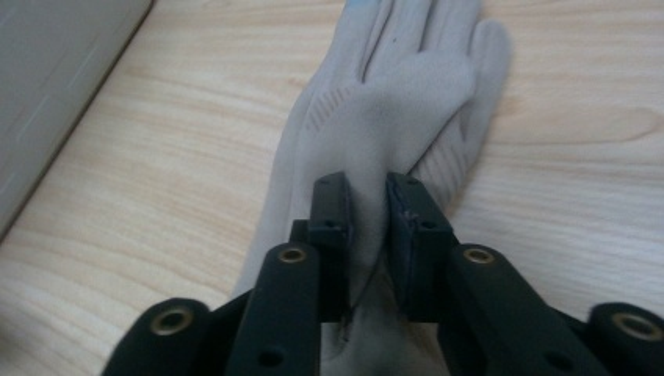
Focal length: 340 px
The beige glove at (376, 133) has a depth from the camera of 0.105 metres.
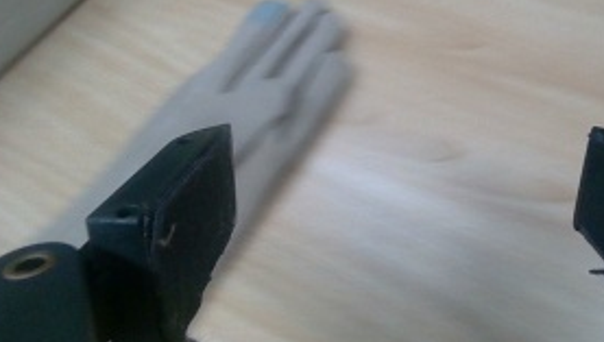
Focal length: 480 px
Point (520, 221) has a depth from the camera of 0.181 metres.
